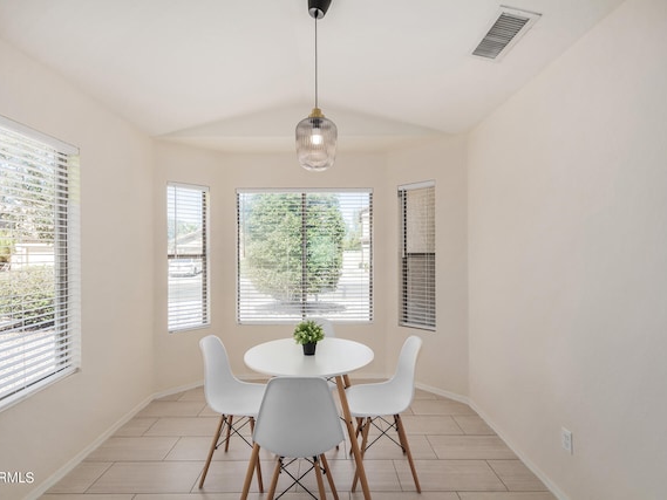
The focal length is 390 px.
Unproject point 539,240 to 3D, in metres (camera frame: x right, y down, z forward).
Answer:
(1.31, -0.06, 2.49)

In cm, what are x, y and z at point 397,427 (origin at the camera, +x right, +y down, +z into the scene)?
(39, 109, 238)

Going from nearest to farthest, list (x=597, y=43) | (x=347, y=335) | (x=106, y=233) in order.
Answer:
(x=597, y=43), (x=106, y=233), (x=347, y=335)

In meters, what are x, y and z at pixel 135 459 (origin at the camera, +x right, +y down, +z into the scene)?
(-1.34, 1.42, 2.60)

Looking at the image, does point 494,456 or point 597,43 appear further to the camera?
point 494,456

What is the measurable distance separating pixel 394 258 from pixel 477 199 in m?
1.10

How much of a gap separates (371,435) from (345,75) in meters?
2.74

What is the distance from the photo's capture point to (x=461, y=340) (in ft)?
12.0

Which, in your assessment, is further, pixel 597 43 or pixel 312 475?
pixel 312 475

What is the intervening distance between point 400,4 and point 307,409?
6.87 ft

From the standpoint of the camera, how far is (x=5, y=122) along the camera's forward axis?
2.00m

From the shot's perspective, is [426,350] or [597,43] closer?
[597,43]

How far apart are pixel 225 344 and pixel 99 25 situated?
3113mm

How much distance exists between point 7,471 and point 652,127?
346 centimetres

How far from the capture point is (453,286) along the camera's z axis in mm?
3707

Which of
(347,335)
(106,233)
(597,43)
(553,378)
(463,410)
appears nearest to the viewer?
(597,43)

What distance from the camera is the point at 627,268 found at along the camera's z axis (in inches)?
69.8

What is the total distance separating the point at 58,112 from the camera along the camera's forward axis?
240cm

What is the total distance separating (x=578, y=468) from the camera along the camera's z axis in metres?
2.09

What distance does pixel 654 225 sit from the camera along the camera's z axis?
163cm

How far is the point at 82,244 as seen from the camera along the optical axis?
2.64 metres

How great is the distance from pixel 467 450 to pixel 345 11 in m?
2.94

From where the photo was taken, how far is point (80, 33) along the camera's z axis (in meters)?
2.06
